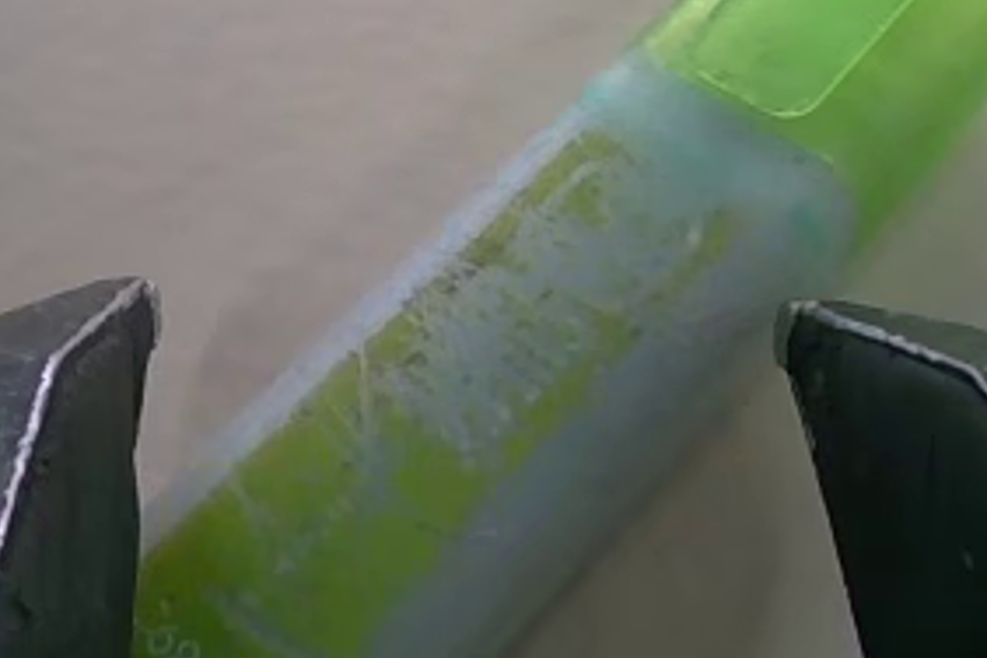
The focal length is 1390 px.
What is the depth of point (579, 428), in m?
0.102
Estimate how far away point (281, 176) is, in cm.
12.7
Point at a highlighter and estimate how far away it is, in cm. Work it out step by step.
Pixel: (582, 337)
Edges: (422, 257), (658, 481)
Apparent size = √((658 - 422)² + (481 - 257)²) = 325 px
Actual size ≈ 2.5 cm
Depth = focal length × actual size / apparent size = 1390 × 2.5 / 325 = 10.7 cm
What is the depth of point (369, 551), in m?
0.097
